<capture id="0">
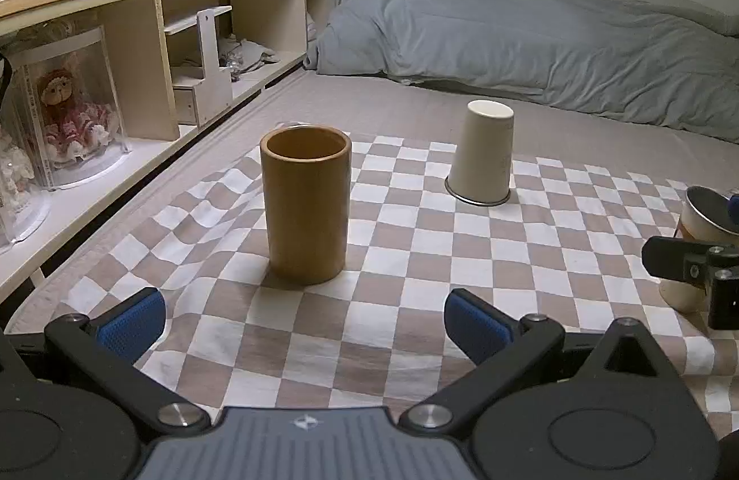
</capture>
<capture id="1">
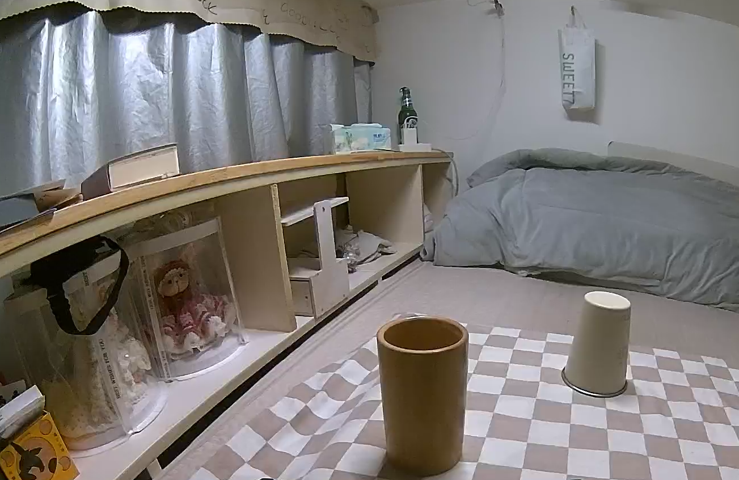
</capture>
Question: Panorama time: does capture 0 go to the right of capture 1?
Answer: yes

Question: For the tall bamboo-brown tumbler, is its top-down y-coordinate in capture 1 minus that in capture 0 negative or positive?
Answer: positive

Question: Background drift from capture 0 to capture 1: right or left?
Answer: right

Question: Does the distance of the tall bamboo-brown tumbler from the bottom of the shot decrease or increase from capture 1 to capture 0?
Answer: increase

